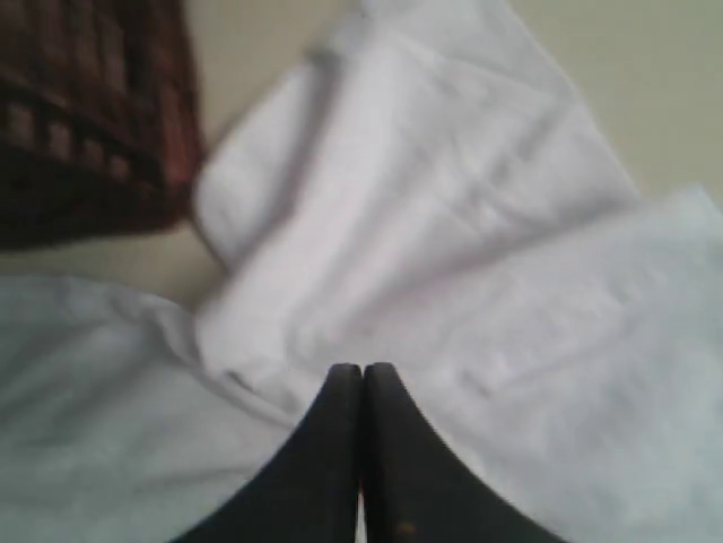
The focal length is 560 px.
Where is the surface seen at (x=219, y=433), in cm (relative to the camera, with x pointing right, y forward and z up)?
(-5.9, 23.5, -7.7)

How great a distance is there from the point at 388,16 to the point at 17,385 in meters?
0.25

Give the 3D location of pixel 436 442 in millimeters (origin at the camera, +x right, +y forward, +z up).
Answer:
(12, 85, -29)

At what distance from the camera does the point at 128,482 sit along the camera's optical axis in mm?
246

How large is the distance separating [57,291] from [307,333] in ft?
0.44

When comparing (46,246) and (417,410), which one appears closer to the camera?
(417,410)

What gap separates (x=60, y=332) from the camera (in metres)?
0.27

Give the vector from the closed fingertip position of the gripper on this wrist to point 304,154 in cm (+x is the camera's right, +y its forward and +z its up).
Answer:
(-2.4, 12.2, 7.3)

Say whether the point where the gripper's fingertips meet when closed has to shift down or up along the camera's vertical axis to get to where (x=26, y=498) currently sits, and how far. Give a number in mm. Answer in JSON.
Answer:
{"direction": "down", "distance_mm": 80}

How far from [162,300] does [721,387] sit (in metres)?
0.23

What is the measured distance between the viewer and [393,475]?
0.07 metres

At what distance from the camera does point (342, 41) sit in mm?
244

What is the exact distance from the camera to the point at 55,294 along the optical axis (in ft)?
0.90

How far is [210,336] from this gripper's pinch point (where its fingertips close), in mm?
134

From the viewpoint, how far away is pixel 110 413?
0.25 m

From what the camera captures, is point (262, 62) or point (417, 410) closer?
point (417, 410)

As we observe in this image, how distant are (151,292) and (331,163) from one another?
0.337 feet

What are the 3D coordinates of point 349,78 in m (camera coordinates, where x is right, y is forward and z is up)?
(-0.004, 0.240, 0.074)

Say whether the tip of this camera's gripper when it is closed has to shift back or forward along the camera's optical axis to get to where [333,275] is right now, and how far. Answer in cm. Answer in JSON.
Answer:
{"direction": "forward", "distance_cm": 11.7}

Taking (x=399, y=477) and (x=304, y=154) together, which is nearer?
(x=399, y=477)

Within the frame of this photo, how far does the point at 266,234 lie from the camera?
24.4 cm

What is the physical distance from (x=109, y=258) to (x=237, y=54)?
0.373 feet

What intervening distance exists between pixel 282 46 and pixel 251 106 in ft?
0.10

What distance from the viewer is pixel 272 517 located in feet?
0.21

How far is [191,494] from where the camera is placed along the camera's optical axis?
23.9cm
